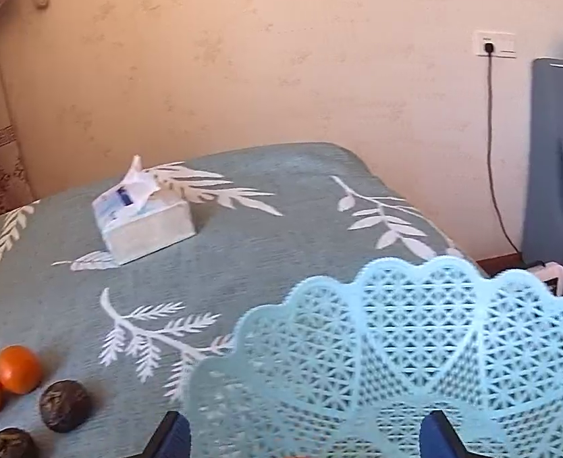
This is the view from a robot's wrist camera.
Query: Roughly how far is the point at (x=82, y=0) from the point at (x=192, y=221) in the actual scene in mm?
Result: 968
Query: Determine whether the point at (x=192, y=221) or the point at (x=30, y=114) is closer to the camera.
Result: point at (x=192, y=221)
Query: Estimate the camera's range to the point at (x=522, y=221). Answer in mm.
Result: 1464
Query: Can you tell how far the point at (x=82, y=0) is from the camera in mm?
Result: 975
